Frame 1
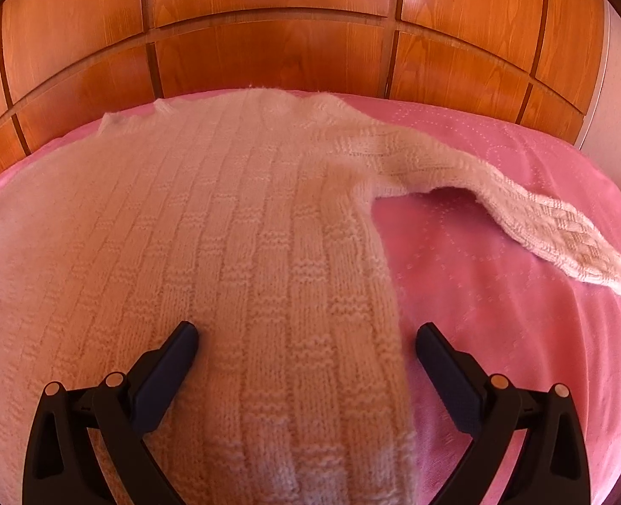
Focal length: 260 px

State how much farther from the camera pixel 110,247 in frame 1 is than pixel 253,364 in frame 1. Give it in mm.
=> 29 millimeters
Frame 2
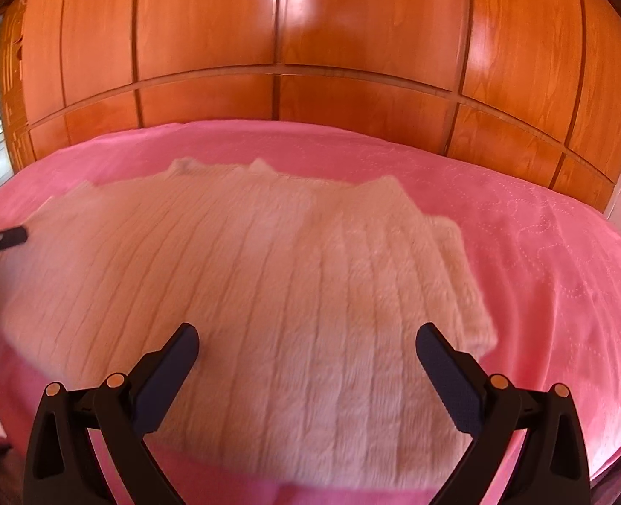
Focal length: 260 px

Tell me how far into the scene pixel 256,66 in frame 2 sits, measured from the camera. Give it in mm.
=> 469 millimeters
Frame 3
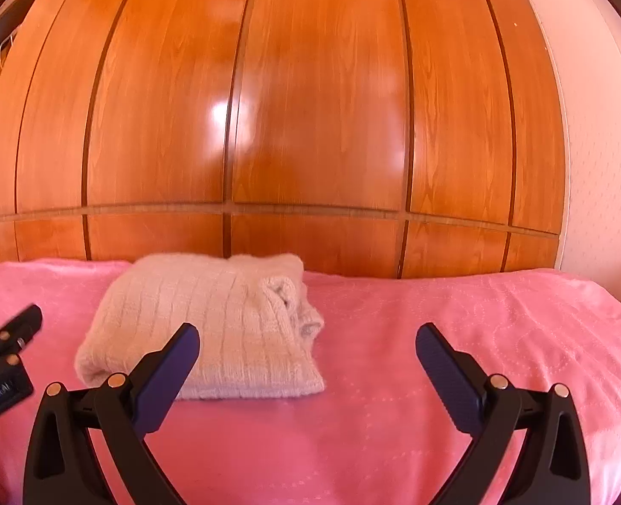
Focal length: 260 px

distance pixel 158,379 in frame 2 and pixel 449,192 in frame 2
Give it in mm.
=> 420 millimeters
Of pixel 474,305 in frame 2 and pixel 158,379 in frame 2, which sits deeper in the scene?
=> pixel 474,305 in frame 2
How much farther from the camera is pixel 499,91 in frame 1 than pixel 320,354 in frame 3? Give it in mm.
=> 69 millimeters
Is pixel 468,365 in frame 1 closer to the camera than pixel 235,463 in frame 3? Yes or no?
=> yes
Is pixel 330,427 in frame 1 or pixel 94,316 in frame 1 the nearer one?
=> pixel 330,427 in frame 1
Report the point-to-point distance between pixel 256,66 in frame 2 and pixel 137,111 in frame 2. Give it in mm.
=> 349 millimeters
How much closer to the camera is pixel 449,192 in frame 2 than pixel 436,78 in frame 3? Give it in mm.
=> 184 millimeters
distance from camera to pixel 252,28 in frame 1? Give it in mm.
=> 270 millimeters
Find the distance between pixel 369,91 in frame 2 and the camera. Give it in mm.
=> 492 millimeters
